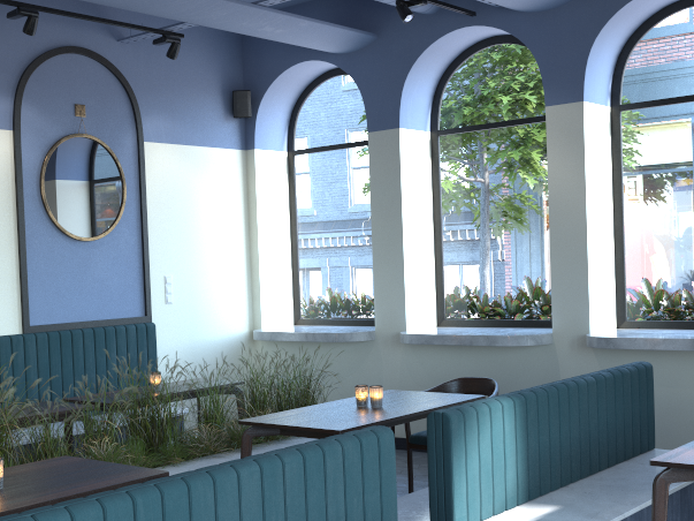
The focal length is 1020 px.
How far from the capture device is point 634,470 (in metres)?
5.40

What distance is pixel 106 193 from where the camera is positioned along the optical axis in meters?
8.21

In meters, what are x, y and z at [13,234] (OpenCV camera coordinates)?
(-2.50, -0.20, 7.49)

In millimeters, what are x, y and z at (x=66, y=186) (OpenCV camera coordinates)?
(-2204, -586, 7888)

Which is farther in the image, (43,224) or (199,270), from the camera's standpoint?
(199,270)

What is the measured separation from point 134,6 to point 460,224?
3383mm

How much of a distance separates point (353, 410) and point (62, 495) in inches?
89.6

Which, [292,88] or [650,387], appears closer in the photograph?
[650,387]

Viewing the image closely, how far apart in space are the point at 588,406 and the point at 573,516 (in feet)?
3.08

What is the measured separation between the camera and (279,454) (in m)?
3.41

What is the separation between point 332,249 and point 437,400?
3768mm

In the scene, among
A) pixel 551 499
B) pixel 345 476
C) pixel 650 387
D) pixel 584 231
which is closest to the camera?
pixel 345 476

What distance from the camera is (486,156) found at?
8.66m

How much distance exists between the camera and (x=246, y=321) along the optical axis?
9.52m

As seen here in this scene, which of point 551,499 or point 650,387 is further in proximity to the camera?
point 650,387

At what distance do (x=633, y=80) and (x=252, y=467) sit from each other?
5.61m

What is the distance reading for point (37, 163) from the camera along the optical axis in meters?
7.69

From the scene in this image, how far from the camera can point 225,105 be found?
9388 millimetres

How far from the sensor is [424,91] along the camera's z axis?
8785 millimetres

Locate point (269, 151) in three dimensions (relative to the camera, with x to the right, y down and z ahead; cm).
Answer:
(-74, -103, 971)

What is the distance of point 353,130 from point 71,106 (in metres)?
2.68

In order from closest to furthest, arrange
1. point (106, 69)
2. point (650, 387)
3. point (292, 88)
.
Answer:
point (650, 387), point (106, 69), point (292, 88)

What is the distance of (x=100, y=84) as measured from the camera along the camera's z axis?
27.0 feet
